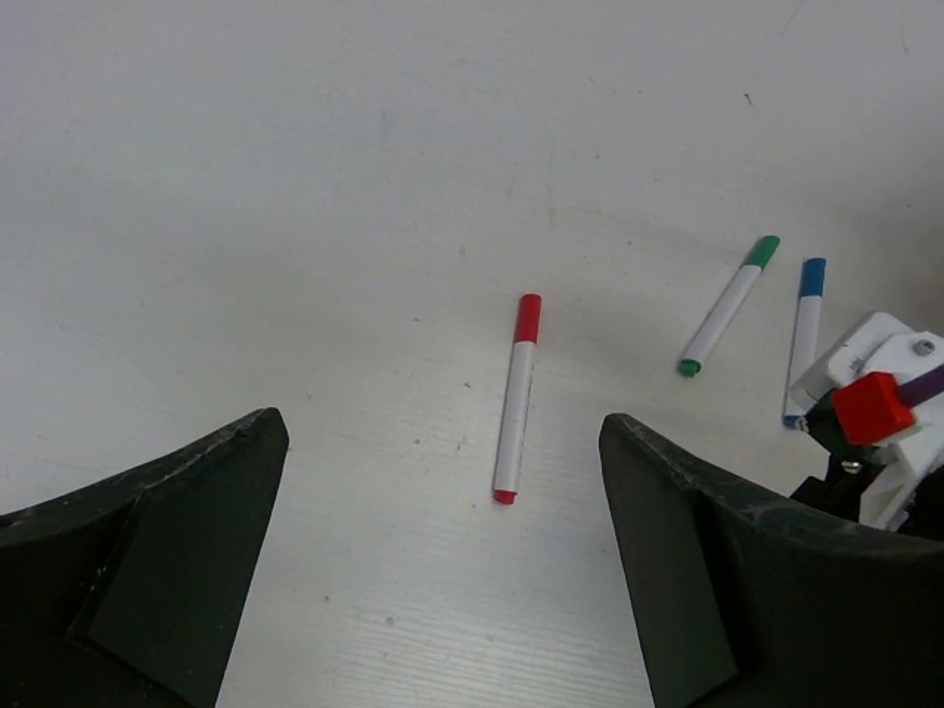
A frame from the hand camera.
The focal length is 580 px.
the blue-capped marker located at column 814, row 269 lateral position vs fingertips:
right: 24.8 centimeters
nearest fingertip candidate the green-capped marker located at column 732, row 298 vs the red marker located at column 528, row 310:
the red marker
